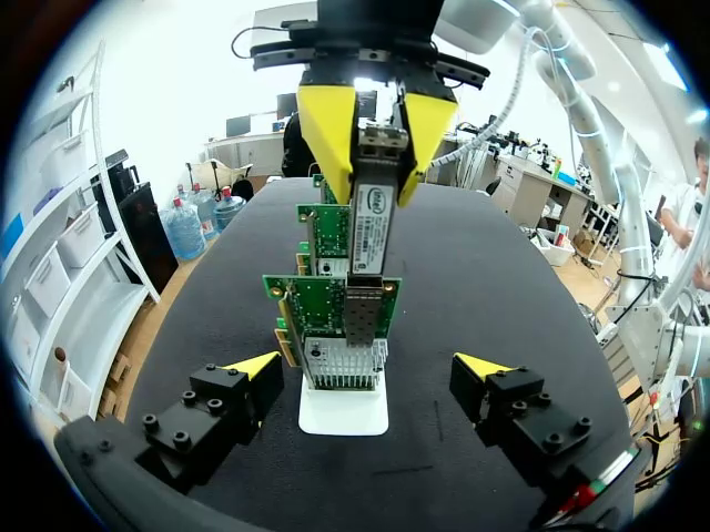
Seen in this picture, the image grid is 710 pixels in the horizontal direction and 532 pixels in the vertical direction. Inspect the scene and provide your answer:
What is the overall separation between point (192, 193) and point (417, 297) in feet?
6.864

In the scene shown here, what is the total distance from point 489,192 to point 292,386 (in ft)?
5.253

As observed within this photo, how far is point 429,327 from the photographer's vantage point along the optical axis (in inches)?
10.58

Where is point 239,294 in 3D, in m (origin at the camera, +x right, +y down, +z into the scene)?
(-0.174, 0.032, 0.286)

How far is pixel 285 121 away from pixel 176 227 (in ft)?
5.334

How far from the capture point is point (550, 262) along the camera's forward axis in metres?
1.671

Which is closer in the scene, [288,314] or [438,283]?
[288,314]

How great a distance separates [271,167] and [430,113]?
10.955 ft

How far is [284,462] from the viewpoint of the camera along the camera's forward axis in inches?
5.55

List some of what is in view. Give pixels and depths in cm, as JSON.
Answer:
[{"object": "silver optical module", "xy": [372, 216], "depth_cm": 9.0}]

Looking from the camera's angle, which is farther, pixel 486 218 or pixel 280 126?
pixel 280 126

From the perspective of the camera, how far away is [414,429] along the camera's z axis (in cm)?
17.5

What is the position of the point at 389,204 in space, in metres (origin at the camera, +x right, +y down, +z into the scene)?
(0.009, -0.026, 0.088)

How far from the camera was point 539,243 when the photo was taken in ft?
5.401

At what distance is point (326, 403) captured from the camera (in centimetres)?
18.8

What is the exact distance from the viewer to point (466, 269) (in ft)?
1.180

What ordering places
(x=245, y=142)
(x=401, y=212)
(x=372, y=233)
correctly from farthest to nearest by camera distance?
(x=245, y=142) → (x=401, y=212) → (x=372, y=233)

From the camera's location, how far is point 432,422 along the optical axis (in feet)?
0.590
